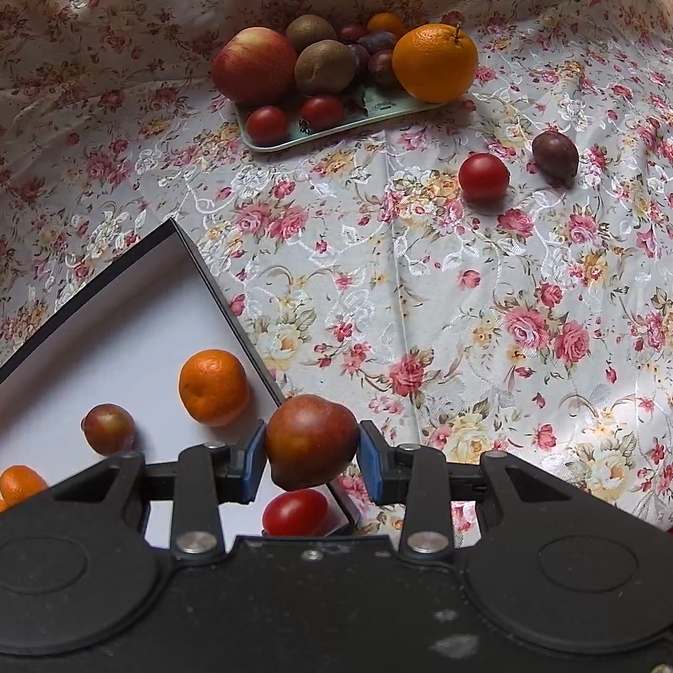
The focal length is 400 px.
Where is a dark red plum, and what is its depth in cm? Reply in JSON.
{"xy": [310, 439], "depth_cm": 11.6}
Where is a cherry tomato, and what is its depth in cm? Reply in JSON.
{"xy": [296, 512], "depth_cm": 18.2}
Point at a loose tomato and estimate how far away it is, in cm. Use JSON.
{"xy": [484, 177], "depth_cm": 22.4}
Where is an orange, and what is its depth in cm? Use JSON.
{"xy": [435, 56], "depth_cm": 21.6}
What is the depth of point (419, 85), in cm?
24.2
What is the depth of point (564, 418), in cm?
19.1
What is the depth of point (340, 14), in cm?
29.6
